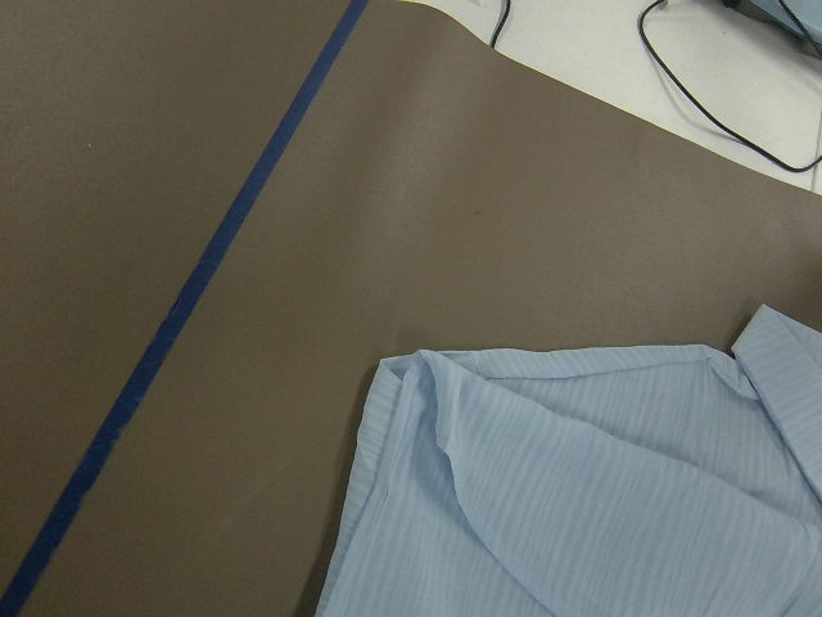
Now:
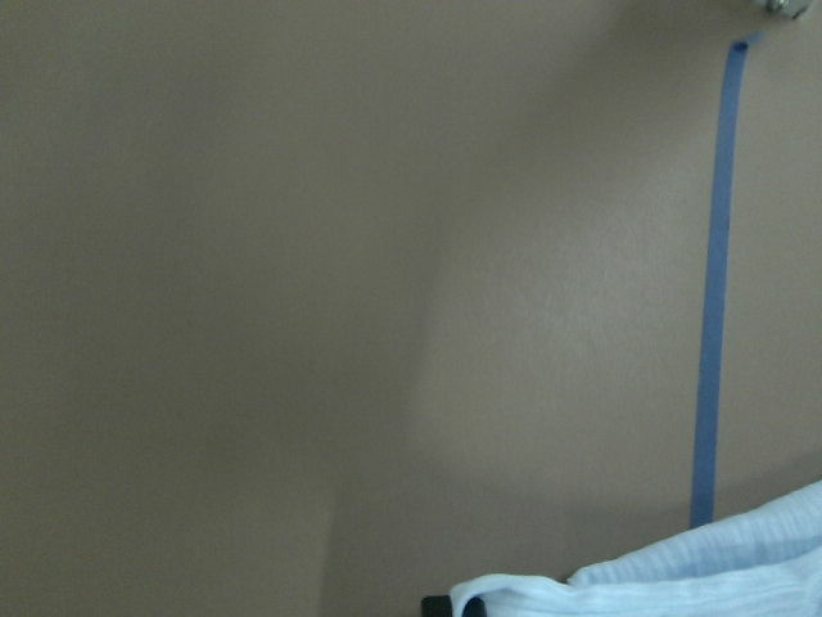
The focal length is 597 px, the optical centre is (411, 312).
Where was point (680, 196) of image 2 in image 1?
out of view
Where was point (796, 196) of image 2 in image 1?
out of view
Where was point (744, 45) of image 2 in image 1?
out of view
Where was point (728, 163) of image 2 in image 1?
out of view
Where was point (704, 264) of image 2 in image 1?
out of view
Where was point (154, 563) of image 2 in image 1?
out of view
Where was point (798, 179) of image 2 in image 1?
out of view
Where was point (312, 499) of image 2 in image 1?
out of view
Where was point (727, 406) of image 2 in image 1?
out of view
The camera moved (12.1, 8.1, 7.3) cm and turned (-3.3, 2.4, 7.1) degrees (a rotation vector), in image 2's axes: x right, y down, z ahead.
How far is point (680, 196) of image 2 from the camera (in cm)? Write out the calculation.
Same point in image 1: out of view, so can't triangulate
Depth ≈ 28.2 cm
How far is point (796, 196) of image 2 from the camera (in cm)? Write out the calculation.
Same point in image 1: out of view, so can't triangulate
Depth ≈ 29.6 cm
